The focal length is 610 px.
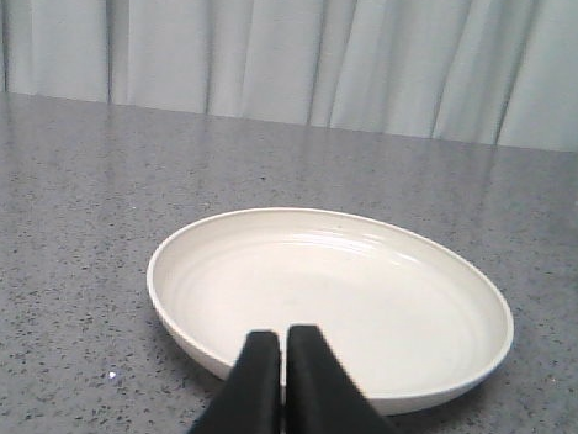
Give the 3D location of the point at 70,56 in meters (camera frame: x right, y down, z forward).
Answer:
(-0.259, -0.191, 0.727)

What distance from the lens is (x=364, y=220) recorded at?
1.390ft

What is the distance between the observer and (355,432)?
0.080m

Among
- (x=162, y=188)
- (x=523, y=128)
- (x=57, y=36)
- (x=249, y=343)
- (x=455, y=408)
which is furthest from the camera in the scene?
(x=523, y=128)

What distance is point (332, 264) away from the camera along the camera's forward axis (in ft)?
1.297

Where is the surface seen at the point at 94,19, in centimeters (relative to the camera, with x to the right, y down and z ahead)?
(-22.6, -23.0, 71.1)

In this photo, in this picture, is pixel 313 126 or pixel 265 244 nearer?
pixel 265 244

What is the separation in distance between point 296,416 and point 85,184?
0.448m

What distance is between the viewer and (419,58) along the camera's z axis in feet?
2.462

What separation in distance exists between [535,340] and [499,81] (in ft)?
1.575

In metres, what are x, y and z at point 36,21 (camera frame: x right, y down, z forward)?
(-0.292, -0.226, 0.708)

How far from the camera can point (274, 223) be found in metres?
0.415

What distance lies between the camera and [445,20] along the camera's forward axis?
2.397 ft

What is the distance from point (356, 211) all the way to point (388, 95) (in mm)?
296

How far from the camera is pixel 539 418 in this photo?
0.977 feet

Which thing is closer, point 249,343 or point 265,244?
point 249,343

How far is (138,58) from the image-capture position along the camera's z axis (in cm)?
72.7

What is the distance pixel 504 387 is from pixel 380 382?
7.0cm

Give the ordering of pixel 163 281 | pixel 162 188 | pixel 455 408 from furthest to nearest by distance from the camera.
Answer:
1. pixel 162 188
2. pixel 163 281
3. pixel 455 408

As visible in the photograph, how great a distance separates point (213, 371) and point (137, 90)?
0.543 meters

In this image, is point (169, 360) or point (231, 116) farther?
point (231, 116)

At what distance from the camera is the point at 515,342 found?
357 millimetres

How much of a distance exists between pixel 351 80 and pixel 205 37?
0.183 metres
